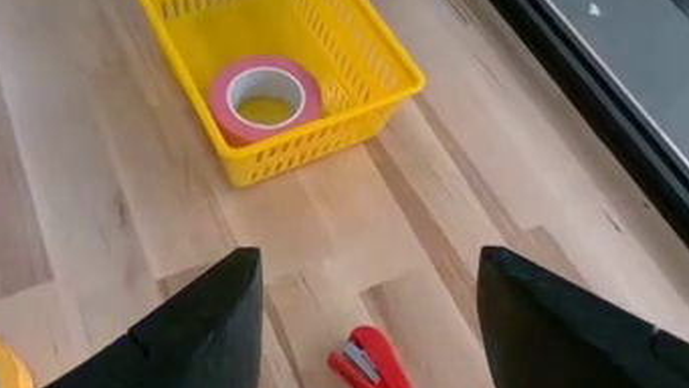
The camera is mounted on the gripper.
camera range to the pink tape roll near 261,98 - 37.4 cm
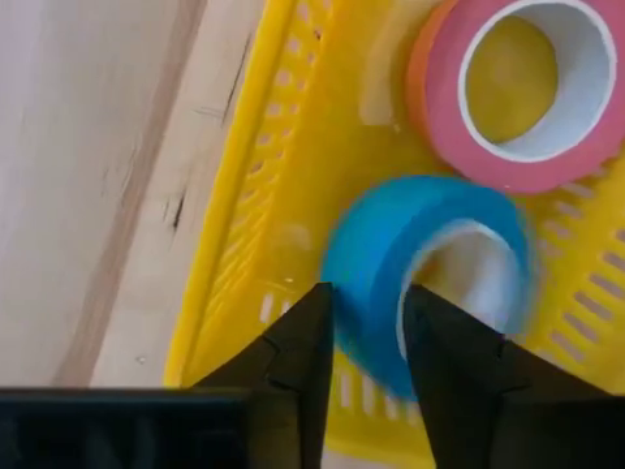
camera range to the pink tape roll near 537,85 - 12.9 cm
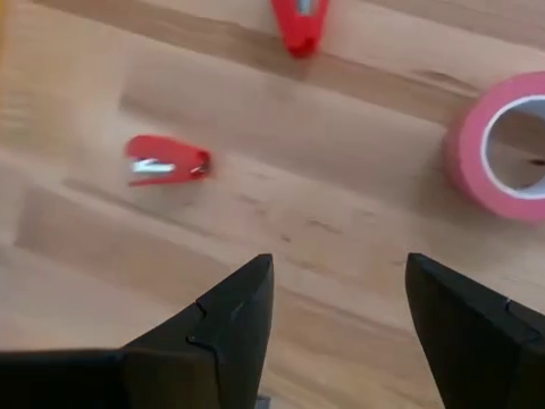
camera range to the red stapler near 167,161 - 19.0 cm
